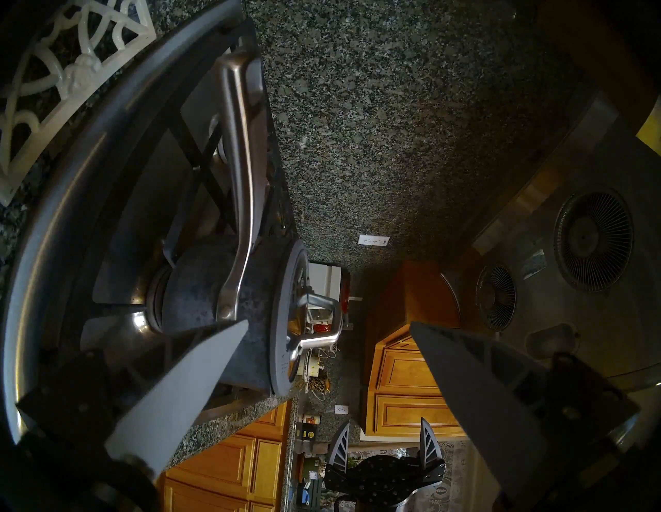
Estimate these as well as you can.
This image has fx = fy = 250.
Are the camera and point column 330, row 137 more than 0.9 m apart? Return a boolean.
false
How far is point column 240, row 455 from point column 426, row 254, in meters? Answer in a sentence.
Measured in 3D, the distance from point column 240, row 455 to point column 426, row 254 is 1.511 m.
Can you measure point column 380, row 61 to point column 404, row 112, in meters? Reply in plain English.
Straight-line distance, point column 380, row 61 to point column 404, row 112: 0.117 m.
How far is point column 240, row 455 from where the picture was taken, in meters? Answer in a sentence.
The picture puts point column 240, row 455 at a depth of 1.293 m.
